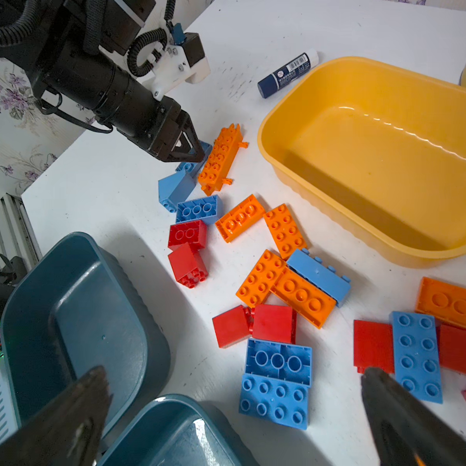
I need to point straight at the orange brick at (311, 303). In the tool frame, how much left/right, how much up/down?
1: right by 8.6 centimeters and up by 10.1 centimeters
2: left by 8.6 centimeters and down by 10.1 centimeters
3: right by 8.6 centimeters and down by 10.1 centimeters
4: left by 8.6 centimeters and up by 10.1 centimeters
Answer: 3
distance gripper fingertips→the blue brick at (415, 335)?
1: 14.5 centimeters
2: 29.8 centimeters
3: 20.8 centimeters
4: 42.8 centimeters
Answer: 3
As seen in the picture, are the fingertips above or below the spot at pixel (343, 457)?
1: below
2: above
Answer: 2
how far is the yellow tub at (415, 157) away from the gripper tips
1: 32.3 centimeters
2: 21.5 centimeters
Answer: 1
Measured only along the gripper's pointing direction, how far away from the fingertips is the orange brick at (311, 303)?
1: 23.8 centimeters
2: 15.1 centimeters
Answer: 2
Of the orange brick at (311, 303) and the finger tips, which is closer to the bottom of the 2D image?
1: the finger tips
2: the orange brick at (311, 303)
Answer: 1
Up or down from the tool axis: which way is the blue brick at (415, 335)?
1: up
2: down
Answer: 2
